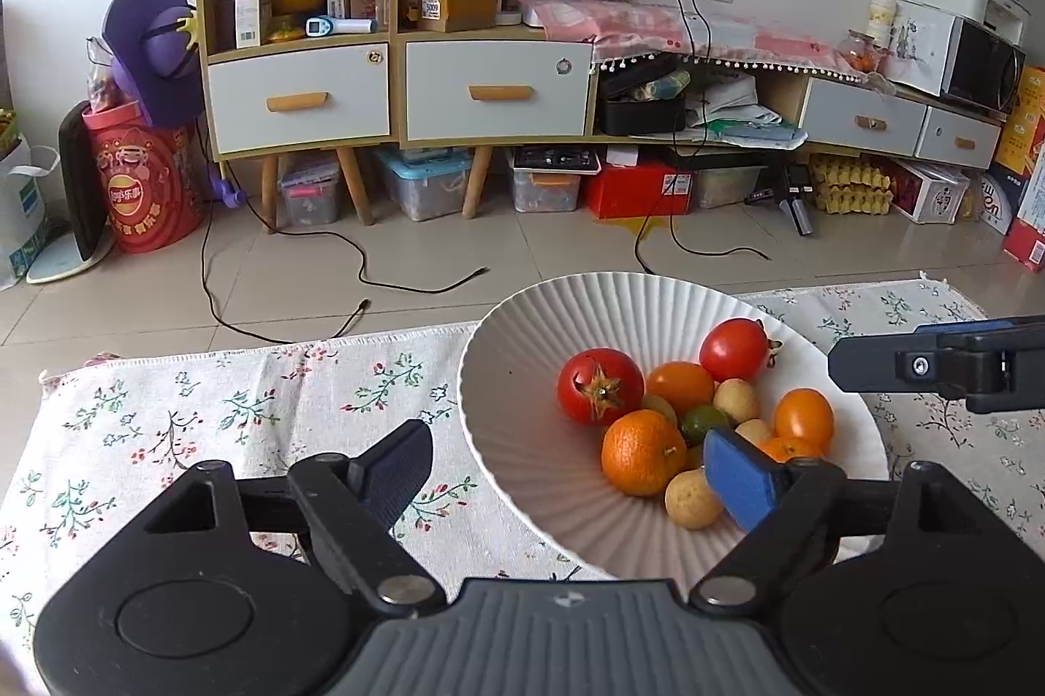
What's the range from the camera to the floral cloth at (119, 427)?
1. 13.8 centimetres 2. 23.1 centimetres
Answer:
2. 23.1 centimetres
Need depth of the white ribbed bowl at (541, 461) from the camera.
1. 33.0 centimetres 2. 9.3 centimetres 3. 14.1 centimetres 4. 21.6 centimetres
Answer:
4. 21.6 centimetres
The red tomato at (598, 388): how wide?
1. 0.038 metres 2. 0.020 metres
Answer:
1. 0.038 metres
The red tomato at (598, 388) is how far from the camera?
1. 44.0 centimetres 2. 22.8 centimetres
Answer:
2. 22.8 centimetres
